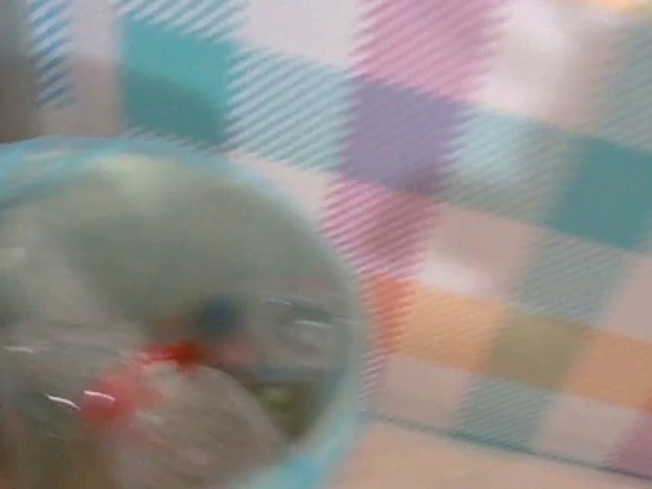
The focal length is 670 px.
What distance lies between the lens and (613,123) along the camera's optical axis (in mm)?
485

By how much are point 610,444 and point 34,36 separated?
0.645 meters

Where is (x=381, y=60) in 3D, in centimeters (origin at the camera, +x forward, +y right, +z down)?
(49.2, 4.1, -13.4)

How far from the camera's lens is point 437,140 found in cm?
51.8

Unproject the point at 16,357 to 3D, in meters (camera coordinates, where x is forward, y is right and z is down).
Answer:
(0.362, -0.161, 0.060)

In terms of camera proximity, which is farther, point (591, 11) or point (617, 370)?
point (617, 370)

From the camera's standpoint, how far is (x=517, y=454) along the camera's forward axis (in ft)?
2.226

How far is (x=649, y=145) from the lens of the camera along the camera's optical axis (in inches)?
19.23

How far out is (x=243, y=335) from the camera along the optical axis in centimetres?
45.3

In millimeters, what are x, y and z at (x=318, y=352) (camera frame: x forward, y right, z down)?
(376, -4, 61)

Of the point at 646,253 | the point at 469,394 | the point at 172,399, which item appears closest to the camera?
the point at 172,399

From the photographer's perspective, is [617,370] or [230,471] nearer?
[230,471]

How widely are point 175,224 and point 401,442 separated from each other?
0.342 metres

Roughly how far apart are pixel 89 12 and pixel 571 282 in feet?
1.443

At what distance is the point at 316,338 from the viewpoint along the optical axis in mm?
391

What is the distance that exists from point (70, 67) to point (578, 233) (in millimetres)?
424

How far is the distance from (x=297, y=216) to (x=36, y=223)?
16.1cm

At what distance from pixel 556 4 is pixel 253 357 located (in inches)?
12.35

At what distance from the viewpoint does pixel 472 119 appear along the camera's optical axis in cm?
50.4

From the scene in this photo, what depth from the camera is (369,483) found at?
24.01 inches

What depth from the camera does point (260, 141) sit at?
1.791 feet

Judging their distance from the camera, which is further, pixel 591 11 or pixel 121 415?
pixel 591 11

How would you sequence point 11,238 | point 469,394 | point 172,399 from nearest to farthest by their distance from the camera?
point 172,399
point 11,238
point 469,394
